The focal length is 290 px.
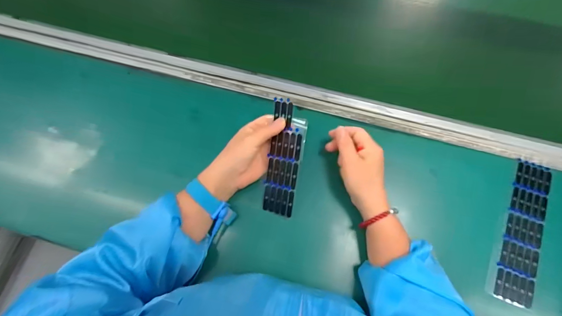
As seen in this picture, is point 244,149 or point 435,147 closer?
point 244,149

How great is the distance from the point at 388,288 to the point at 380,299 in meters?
0.02

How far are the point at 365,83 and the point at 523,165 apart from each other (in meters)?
0.52

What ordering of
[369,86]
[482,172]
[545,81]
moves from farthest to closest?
[369,86] > [545,81] > [482,172]

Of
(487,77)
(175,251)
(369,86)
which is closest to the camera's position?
(175,251)

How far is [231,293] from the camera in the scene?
0.28 m

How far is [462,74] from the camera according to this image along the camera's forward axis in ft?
2.60

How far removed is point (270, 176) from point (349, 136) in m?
0.12

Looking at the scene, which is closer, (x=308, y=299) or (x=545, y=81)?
(x=308, y=299)

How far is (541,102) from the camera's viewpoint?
2.254 feet

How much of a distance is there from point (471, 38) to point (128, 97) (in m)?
0.82

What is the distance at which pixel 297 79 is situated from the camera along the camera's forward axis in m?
0.85

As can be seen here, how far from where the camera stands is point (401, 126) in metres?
0.46

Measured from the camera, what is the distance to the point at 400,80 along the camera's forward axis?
863mm

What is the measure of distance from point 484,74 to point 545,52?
0.407ft

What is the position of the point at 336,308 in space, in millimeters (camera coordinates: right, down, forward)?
(52, 141, 277)

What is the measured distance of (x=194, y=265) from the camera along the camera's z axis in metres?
0.37

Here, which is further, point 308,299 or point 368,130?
point 368,130

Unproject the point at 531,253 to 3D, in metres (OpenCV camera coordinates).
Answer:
(0.340, 0.130, 0.398)

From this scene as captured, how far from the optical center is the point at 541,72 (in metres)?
0.68

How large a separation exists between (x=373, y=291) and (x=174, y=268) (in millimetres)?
237

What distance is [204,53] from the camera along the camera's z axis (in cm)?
76.9

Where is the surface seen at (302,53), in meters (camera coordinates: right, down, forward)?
(0.060, -0.297, 0.830)
